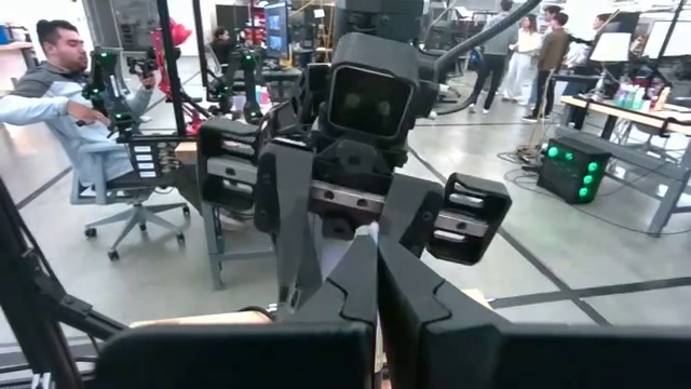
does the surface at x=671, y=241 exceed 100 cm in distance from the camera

yep

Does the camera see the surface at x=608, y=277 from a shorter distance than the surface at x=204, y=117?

nope

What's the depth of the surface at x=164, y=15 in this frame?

153 cm

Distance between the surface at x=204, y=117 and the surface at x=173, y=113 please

20 cm

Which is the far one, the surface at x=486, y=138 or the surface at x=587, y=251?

the surface at x=486, y=138

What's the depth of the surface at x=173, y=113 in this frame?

189 cm

